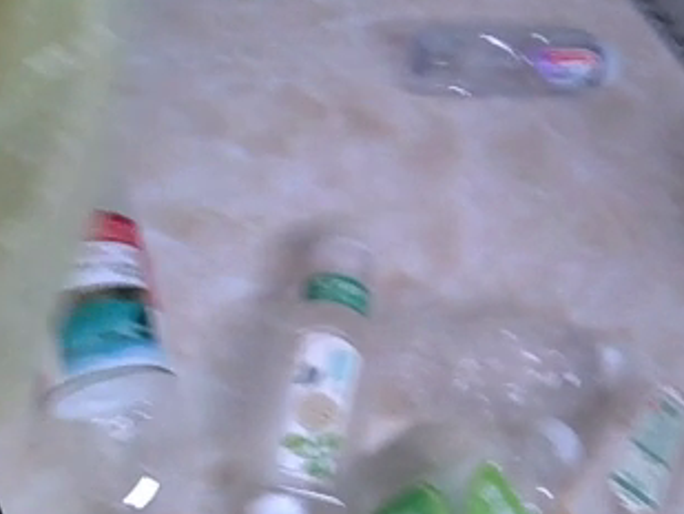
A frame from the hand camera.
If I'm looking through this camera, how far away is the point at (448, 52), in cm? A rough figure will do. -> It's 66 cm away.
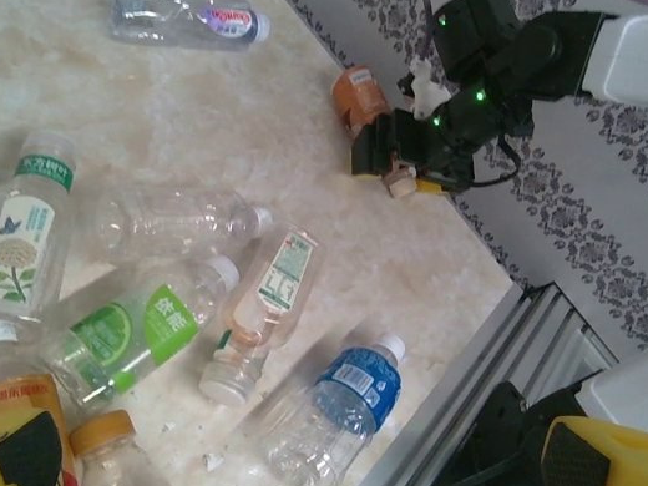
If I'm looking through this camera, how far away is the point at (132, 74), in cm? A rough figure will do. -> It's 50 cm away.
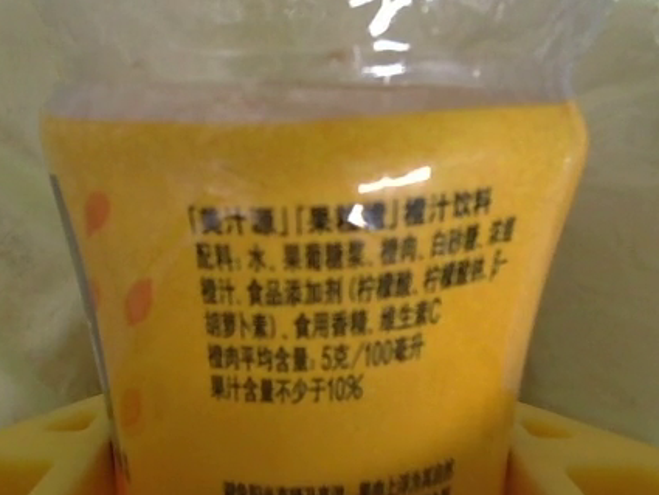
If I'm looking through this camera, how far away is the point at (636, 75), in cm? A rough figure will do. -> It's 16 cm away.
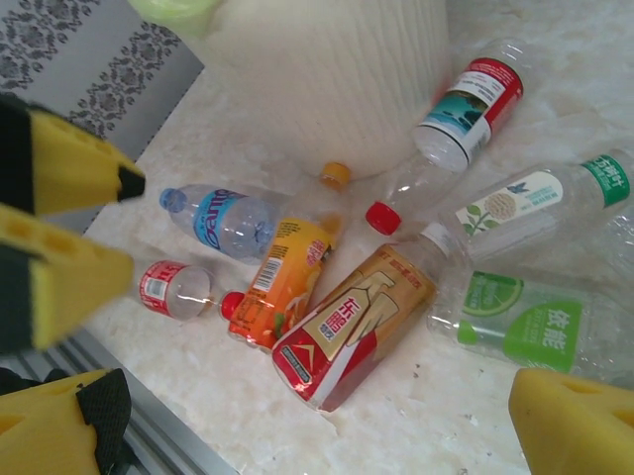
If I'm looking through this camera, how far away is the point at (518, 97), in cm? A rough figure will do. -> It's 37 cm away.
